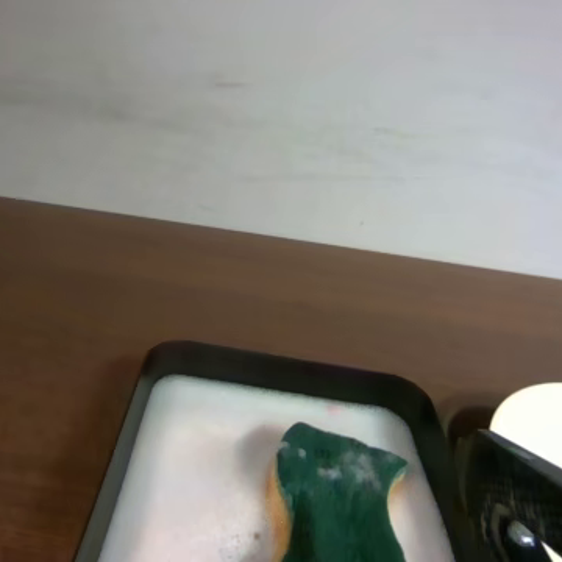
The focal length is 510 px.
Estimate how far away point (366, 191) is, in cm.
55.8
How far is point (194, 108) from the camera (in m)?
0.54
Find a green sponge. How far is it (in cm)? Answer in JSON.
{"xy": [331, 481], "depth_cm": 26.2}
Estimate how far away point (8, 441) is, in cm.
29.8
